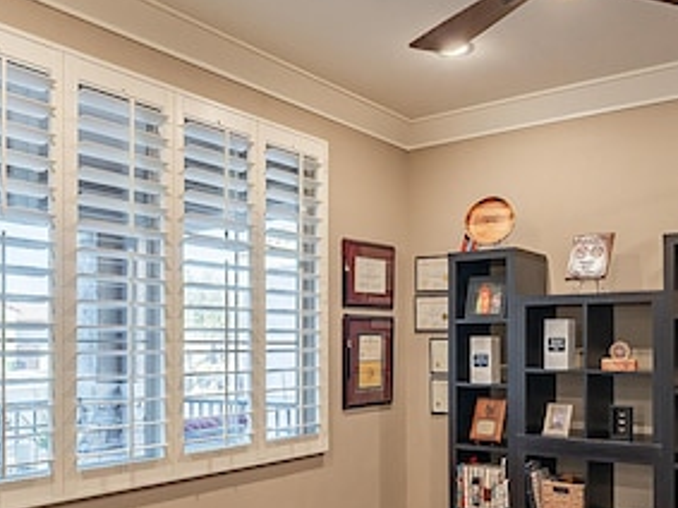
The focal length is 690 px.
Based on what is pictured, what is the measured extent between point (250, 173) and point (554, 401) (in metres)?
2.03

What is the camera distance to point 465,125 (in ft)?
14.4

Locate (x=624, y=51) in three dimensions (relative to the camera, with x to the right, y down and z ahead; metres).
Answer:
(1.43, -1.01, 3.37)

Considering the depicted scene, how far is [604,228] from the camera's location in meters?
3.68

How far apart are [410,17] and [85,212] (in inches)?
63.4

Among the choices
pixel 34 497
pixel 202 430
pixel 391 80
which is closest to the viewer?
pixel 34 497

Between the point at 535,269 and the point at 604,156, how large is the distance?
737 mm

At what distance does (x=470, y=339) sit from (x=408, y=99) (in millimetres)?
1485

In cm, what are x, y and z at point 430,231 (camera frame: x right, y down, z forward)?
(62, -14, 452)

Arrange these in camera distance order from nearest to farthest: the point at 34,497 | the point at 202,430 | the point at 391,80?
the point at 34,497 < the point at 202,430 < the point at 391,80

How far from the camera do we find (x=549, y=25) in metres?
3.16

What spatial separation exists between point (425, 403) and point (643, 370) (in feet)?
5.05

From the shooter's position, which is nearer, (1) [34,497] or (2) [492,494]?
(1) [34,497]

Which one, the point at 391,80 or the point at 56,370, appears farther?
the point at 391,80

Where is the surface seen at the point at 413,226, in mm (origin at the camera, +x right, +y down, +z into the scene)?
(520, -172, 4615)

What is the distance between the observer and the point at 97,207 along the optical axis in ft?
10.1

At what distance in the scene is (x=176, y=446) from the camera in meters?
3.22

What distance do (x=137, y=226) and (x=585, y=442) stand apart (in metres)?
2.33

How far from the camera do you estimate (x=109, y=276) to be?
3.07 meters

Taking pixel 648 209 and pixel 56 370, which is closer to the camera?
pixel 56 370

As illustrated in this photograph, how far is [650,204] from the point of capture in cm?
351

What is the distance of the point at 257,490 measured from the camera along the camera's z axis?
354 centimetres

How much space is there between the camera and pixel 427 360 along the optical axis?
437cm
